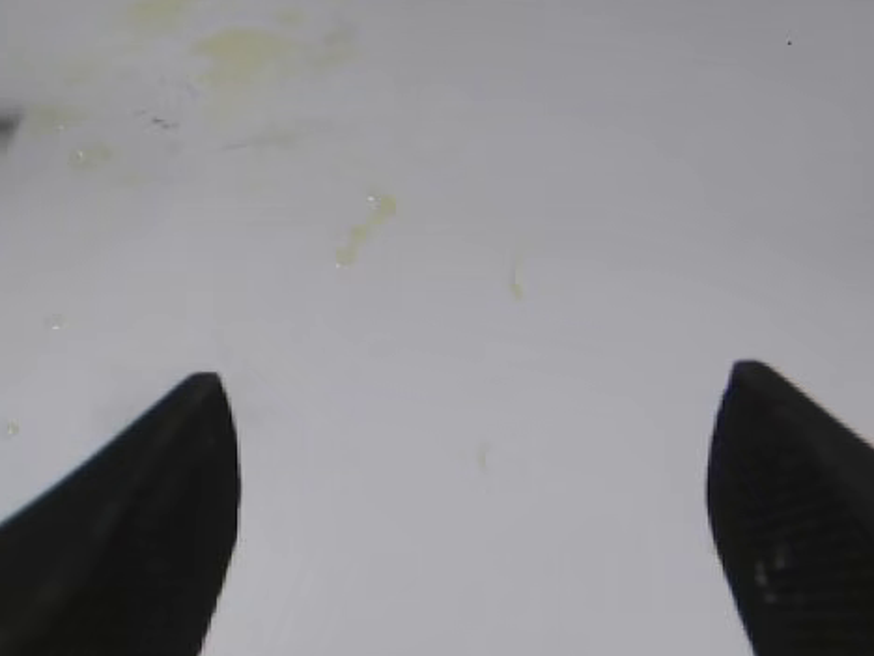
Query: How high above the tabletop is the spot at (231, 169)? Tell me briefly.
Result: Relative to the tabletop, the height of the spot at (231, 169) is 0.0 cm.
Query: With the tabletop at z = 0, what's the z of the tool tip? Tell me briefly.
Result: The tool tip's height over the tabletop is 20.2 cm.
